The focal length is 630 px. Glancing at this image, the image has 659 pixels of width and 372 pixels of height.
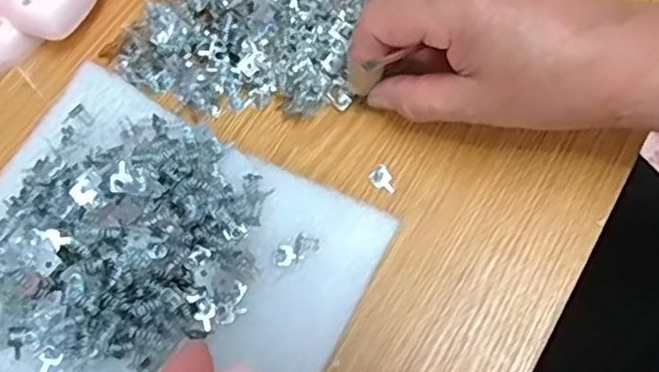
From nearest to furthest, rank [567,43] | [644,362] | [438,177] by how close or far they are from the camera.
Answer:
[567,43], [438,177], [644,362]

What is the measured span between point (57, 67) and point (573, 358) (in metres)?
0.493

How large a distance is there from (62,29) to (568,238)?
0.919 ft

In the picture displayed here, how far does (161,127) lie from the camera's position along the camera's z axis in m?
0.311

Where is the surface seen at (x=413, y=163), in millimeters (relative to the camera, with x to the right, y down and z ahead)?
(43, -12, 325)

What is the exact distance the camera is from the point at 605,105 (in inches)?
10.38

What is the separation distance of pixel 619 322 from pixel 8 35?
1.716ft

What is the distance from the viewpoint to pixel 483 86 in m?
0.274

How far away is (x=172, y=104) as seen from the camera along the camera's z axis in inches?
13.10

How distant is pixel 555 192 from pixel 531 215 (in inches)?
0.73

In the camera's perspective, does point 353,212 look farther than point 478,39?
Yes

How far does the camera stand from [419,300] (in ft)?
0.988

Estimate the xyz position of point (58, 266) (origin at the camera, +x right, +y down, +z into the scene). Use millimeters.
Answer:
(-118, 35, 272)

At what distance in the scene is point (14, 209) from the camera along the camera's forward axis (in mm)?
297

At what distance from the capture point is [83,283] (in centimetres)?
27.0

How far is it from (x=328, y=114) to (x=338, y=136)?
0.014 metres

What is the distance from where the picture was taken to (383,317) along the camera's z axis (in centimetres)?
29.8

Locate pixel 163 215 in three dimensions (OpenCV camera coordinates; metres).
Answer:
(-0.074, 0.013, 0.278)

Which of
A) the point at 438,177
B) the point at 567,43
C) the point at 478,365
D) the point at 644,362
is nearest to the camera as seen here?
the point at 567,43

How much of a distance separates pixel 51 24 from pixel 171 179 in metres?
0.110

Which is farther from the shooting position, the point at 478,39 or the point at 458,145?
the point at 458,145

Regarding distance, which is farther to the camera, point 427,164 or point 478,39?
point 427,164

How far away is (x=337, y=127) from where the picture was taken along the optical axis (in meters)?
0.333
